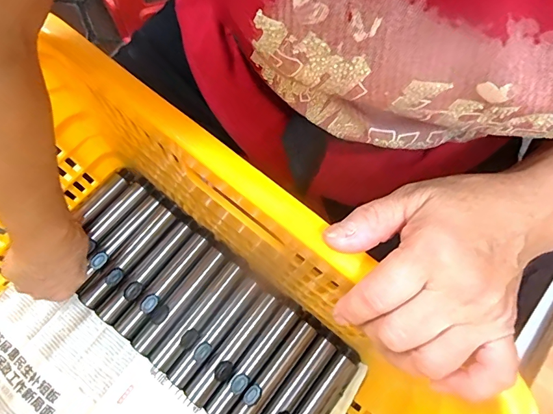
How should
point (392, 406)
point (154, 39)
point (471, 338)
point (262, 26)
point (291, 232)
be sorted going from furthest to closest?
point (154, 39), point (392, 406), point (291, 232), point (471, 338), point (262, 26)

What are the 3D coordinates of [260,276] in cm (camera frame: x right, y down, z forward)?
(-1.9, 8.1, 48.4)

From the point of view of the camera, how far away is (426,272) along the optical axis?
206 mm

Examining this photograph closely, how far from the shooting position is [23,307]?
0.468m

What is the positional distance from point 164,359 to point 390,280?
32.2 cm

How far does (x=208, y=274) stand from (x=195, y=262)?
21 millimetres

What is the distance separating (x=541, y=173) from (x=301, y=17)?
165 mm

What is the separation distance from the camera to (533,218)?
0.227m

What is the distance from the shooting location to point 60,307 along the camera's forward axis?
0.467 m

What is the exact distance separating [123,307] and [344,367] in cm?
25.4

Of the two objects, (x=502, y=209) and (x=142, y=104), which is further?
(x=142, y=104)

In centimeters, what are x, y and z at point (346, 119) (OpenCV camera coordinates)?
(4.2, -5.3, 25.4)

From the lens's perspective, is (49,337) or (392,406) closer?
(392,406)

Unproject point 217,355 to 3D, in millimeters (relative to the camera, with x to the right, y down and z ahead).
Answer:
(-66, 164, 450)

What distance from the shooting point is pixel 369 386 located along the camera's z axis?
1.398 ft

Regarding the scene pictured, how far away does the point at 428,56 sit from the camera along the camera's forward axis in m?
0.160

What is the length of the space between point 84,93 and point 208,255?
0.235 m

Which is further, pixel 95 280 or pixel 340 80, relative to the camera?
pixel 95 280

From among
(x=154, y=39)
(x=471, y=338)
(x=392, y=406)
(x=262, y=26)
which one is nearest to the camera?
(x=262, y=26)

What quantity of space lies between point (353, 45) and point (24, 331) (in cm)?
48.8

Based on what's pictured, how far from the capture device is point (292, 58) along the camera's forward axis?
171mm

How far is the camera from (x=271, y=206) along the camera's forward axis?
0.826 feet

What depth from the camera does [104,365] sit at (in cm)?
45.2
